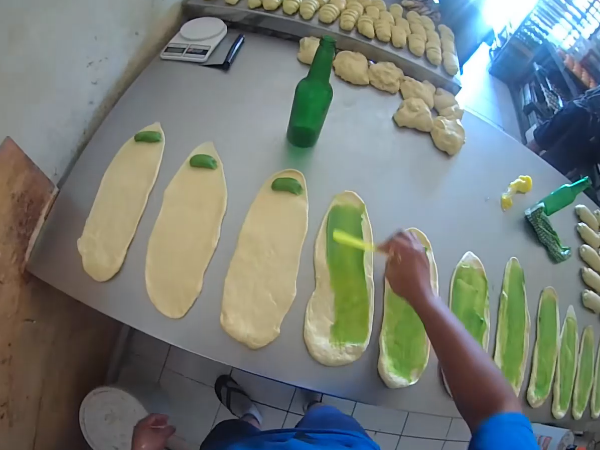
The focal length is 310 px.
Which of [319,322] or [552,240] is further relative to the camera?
[552,240]

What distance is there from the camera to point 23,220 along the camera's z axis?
45.5 cm

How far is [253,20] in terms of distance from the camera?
2.959 feet

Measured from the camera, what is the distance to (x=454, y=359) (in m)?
0.374

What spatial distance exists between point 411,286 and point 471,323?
269 mm

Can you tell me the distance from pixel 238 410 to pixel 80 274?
0.991m

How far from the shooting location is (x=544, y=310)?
67.2 cm

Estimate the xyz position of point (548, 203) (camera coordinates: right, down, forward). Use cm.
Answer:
(81.8, -9.3, 77.0)

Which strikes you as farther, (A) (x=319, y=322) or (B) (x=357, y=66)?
(B) (x=357, y=66)

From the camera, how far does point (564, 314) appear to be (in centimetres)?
69.6

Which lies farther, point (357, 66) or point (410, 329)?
point (357, 66)

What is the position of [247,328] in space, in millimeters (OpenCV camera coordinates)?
(-92, 181, 516)

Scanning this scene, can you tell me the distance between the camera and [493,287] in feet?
2.169

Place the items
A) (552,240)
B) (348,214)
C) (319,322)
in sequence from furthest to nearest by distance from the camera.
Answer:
(552,240) → (348,214) → (319,322)

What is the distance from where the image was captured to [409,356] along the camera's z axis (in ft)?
1.787

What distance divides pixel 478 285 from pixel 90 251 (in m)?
0.854

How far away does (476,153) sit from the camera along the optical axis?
79.2 cm

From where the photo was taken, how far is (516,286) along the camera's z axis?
2.205 feet

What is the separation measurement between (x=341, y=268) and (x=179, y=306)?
0.315m

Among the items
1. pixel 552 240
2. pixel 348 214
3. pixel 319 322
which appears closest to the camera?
pixel 319 322

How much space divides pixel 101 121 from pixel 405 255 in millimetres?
788

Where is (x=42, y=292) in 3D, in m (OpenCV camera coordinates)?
(-0.668, 0.159, 0.580)

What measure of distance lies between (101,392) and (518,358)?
134.4 centimetres
